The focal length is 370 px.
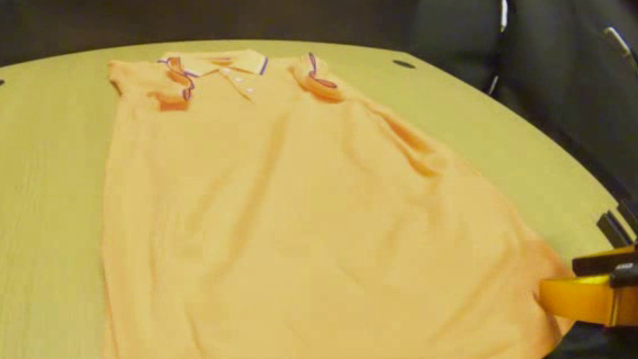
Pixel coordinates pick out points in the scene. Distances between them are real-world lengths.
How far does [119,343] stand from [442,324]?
0.201 meters

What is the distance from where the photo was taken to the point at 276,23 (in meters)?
0.802

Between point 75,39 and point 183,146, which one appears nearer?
point 183,146

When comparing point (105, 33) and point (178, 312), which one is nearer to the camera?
point (178, 312)

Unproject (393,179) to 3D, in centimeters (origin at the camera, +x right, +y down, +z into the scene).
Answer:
(7.2, -0.2, 33.8)

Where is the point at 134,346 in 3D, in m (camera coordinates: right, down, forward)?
(-0.089, 0.098, 0.147)

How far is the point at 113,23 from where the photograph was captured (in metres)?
0.623

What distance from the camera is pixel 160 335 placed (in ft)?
0.513

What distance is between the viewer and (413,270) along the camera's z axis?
0.249m

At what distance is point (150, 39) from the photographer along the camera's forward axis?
68.9cm

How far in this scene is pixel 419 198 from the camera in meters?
0.322

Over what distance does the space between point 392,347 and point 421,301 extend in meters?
0.048

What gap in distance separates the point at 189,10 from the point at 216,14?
2.42 inches

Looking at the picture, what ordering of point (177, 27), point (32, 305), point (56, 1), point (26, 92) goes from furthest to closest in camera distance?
point (177, 27)
point (56, 1)
point (26, 92)
point (32, 305)

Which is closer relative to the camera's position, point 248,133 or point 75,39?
point 248,133

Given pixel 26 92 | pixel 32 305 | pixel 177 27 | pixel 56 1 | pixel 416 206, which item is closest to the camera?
pixel 32 305

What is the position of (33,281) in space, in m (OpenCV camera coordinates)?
(-0.174, 0.071, 0.162)

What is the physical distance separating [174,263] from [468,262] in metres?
0.224

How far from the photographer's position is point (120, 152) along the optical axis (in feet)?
0.960

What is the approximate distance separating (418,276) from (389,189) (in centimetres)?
10.2

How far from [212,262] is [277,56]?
1.955ft

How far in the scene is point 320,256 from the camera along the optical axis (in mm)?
239

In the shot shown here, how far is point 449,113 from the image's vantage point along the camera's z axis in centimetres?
60.7
